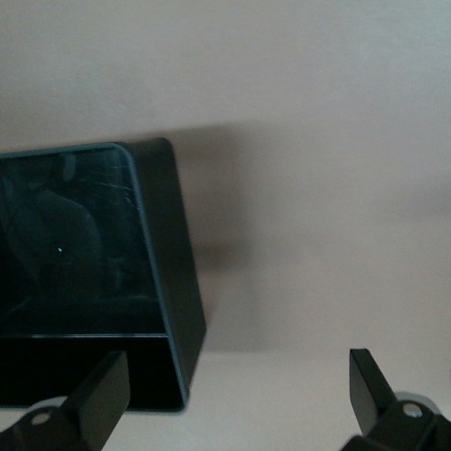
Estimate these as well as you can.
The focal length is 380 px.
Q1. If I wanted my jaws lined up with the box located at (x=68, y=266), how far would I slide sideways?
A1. 7.6 in to the left.

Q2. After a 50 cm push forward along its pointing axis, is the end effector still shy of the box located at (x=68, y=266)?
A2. No.

